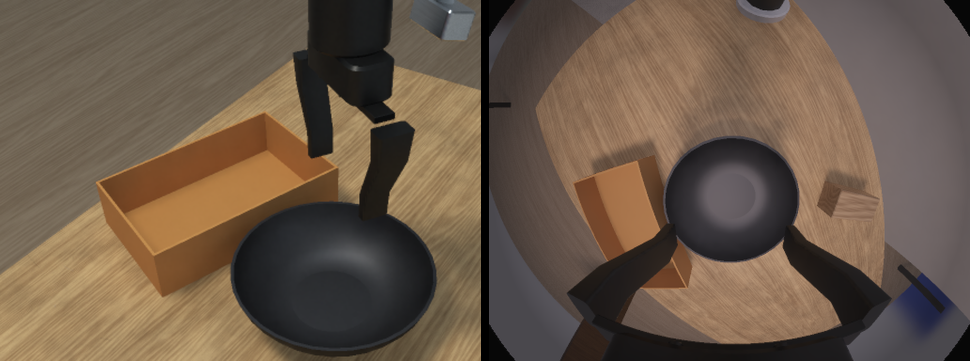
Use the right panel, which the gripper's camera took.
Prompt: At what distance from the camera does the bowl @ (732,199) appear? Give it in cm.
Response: about 26.7 centimetres

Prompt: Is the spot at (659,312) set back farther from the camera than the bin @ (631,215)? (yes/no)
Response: yes

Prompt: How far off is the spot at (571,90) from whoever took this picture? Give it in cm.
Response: about 20.8 centimetres

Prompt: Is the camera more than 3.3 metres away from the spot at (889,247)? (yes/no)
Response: no

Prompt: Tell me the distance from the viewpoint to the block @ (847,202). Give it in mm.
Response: about 224 millimetres

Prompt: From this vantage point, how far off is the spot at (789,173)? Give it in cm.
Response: about 21.8 centimetres

